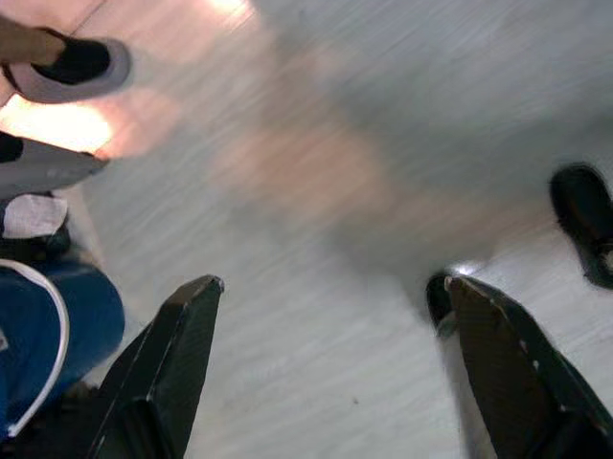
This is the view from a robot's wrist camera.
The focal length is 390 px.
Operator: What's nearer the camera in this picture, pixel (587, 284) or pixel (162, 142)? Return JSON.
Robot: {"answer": "pixel (587, 284)"}
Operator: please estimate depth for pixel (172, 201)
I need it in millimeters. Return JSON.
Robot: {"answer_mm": 720}
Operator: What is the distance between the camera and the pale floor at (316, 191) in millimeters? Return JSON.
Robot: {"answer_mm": 655}
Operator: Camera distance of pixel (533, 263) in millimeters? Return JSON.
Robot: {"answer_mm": 591}
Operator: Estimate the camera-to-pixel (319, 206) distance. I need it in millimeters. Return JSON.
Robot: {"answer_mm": 657}
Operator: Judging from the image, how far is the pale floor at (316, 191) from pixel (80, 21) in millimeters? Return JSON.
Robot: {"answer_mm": 556}
